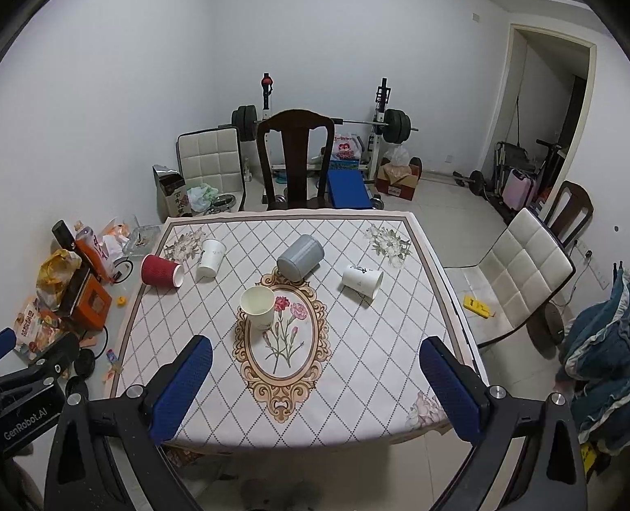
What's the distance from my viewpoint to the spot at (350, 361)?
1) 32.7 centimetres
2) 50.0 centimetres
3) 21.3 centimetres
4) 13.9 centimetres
2
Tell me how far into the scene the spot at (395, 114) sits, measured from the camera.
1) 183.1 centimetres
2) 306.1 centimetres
1
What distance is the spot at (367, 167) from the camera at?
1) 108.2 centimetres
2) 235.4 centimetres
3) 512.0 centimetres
2
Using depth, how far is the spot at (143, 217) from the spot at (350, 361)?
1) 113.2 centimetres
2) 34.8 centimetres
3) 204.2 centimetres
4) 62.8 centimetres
1
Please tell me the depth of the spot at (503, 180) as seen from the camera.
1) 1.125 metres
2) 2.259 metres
2
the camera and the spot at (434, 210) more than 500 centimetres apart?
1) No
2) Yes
1
